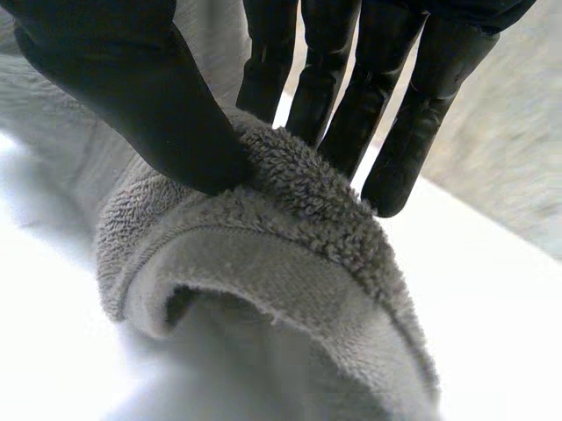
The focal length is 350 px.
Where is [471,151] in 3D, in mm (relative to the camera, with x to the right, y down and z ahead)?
(369, -107, 653)

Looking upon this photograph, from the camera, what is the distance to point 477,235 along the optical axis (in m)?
0.56

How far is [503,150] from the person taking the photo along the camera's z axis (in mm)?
622

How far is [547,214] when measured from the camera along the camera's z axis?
59.6cm

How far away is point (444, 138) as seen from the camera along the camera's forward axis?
67.9 centimetres

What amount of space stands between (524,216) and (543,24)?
1.051 feet

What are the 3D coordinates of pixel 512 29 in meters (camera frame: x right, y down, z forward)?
(0.403, -0.307, 0.588)

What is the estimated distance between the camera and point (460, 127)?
659 millimetres

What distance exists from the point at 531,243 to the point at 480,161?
171 millimetres

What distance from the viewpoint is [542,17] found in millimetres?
563

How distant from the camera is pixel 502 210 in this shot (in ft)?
2.09

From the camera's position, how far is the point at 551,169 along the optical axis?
584mm

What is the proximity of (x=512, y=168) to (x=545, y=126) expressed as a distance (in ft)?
0.27

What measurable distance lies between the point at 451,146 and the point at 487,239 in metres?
0.21

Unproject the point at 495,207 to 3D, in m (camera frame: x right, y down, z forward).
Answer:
(0.408, 0.000, 0.643)

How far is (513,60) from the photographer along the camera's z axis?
0.59 m
